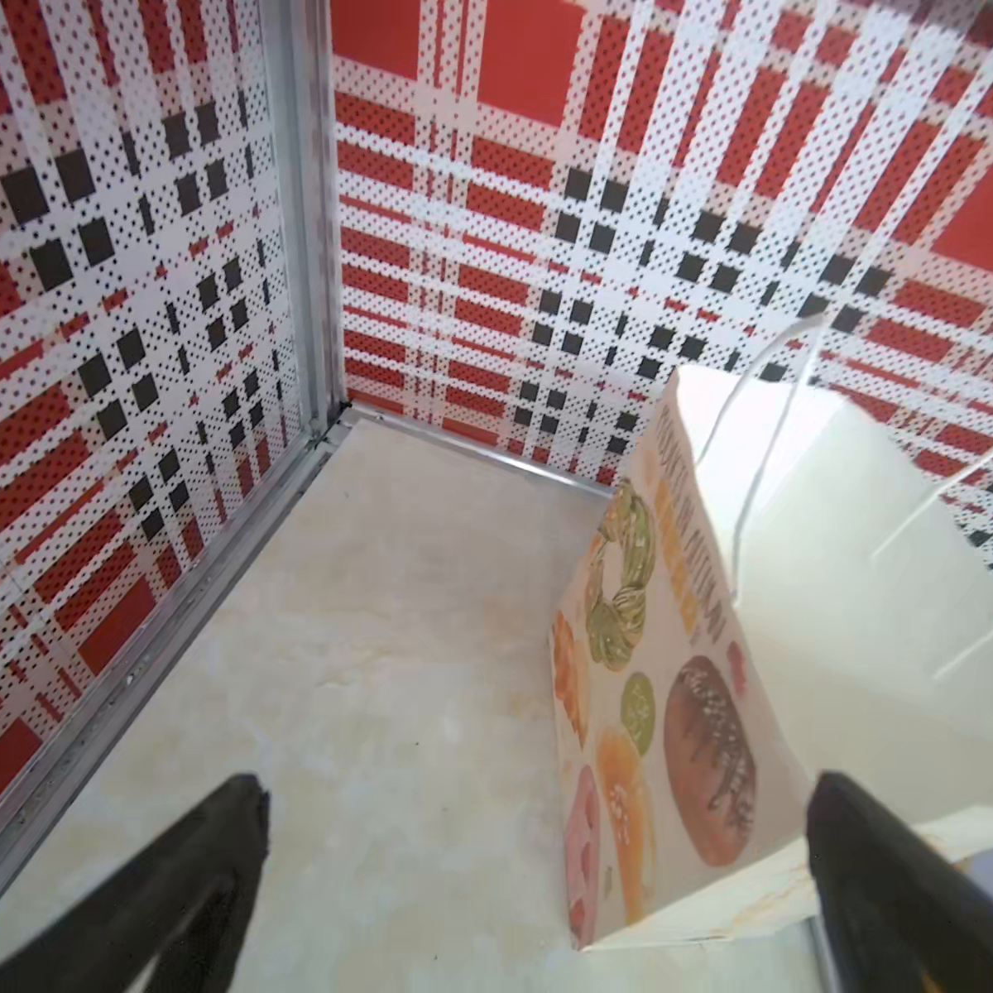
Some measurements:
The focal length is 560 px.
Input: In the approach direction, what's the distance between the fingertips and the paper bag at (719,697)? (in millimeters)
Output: about 95 millimeters
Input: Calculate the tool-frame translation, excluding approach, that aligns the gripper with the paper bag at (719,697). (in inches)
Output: right by 2.8 inches, down by 2.9 inches
